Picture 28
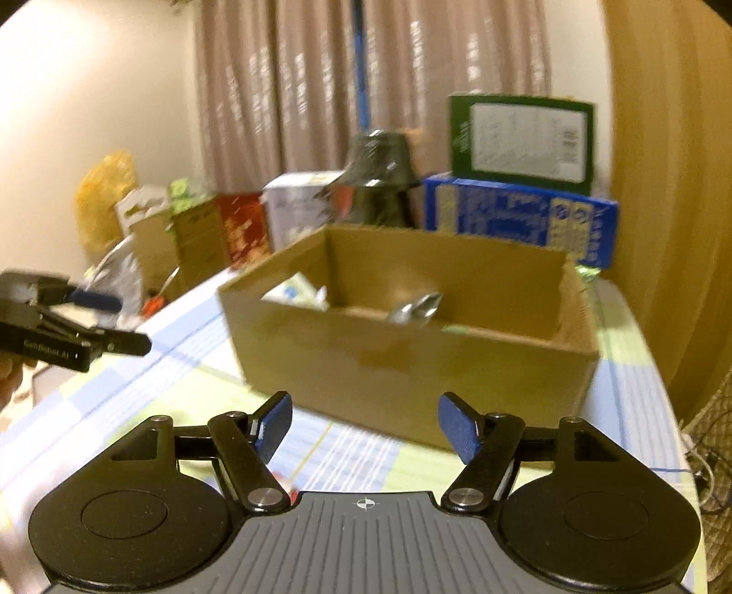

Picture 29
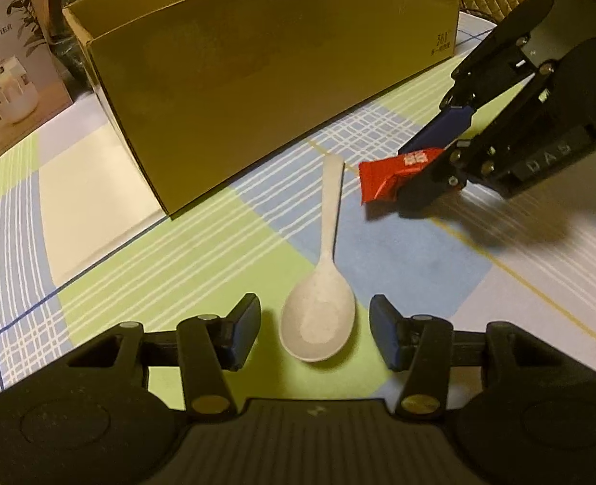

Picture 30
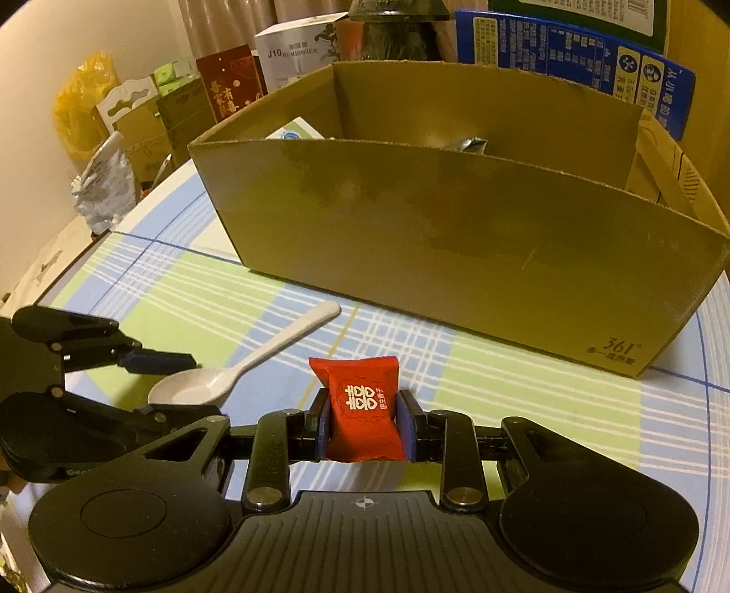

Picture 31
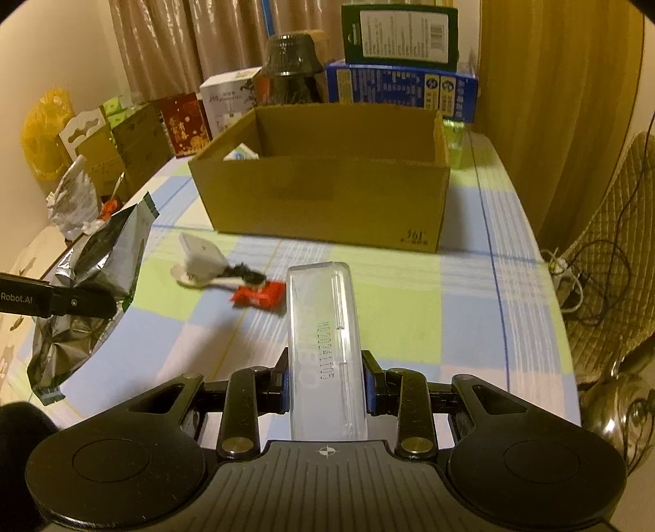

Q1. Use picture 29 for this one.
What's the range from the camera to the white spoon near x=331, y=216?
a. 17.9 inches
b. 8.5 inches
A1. b.

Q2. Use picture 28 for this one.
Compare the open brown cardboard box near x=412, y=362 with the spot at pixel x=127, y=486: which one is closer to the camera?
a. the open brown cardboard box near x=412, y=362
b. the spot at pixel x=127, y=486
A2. b.

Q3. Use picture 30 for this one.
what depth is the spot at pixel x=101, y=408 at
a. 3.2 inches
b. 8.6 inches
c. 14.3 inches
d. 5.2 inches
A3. d.

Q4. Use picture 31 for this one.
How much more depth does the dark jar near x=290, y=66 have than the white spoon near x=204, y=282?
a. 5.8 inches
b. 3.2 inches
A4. b.

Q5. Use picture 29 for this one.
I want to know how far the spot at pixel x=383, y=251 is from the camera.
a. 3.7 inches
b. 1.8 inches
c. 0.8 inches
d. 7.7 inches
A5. d.

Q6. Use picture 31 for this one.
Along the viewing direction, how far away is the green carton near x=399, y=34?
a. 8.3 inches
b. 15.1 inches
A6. b.

